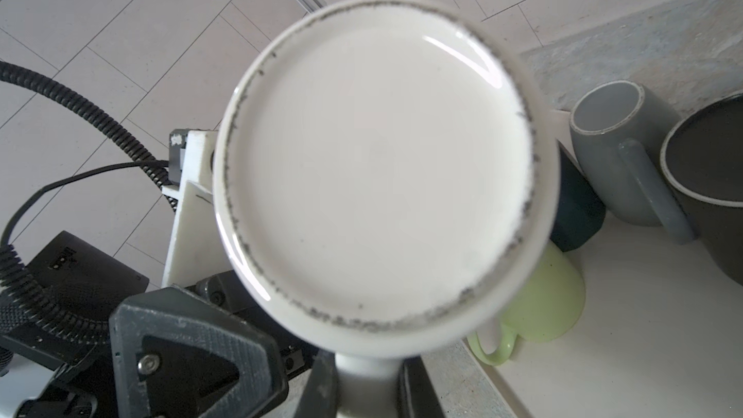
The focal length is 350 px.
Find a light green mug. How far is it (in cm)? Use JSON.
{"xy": [539, 315], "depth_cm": 28.3}
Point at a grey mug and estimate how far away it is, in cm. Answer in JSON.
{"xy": [622, 120], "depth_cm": 25.1}
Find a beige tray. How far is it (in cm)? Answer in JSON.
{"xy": [687, 363], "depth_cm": 23.0}
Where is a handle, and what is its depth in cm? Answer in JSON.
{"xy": [642, 170], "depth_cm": 24.7}
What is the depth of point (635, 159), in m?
0.249
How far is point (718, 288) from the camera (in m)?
0.240
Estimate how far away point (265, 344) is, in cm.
11.0
